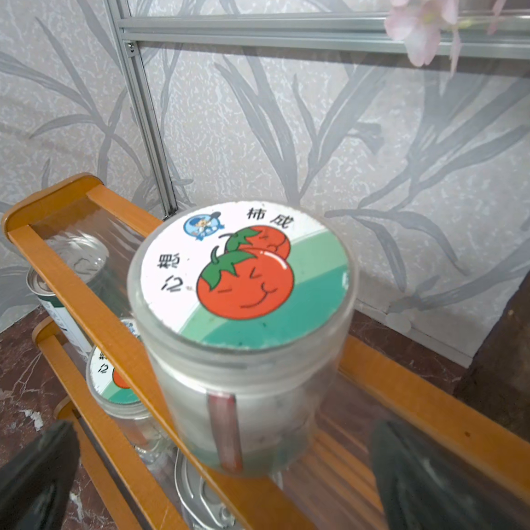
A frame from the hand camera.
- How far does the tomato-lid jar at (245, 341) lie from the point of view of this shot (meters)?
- 0.090 meters.
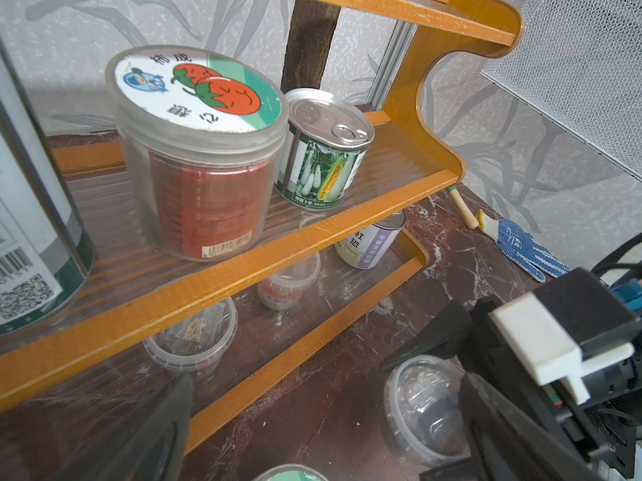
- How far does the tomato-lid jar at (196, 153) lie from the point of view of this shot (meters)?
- 0.119 meters.
